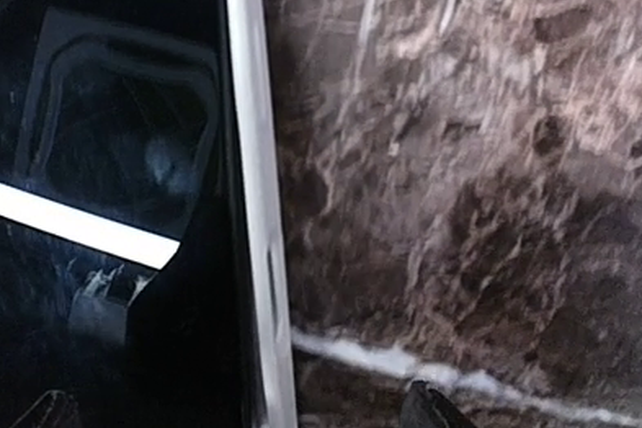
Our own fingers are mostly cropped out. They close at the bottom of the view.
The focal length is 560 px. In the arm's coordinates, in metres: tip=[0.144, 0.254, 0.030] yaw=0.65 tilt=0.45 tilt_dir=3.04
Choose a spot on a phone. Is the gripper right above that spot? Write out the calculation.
Phone: pixel (93, 30)
Spot straight below the gripper: (259, 394)
Error right in the picture ~ -0.031 m
Error up in the picture ~ 0.070 m
Picture right, in the arm's axes = (cos(yaw), sin(yaw)) = (cos(0.65), sin(0.65)) = (0.796, 0.605)
Picture up, in the arm's axes = (-sin(yaw), cos(yaw)) = (-0.605, 0.796)
Move = error right * picture right + error up * picture up = -0.031 * (0.796, 0.605) + 0.070 * (-0.605, 0.796) = (-0.067, 0.037) m
Goal = tip + move = (0.144, 0.254) + (-0.067, 0.037) = (0.077, 0.291) m
Distance to move = sqrt((-0.067)**2 + 0.037**2) = 0.077 m
Lined up (within 0.02 m)? 0.077 >= 0.02, so no
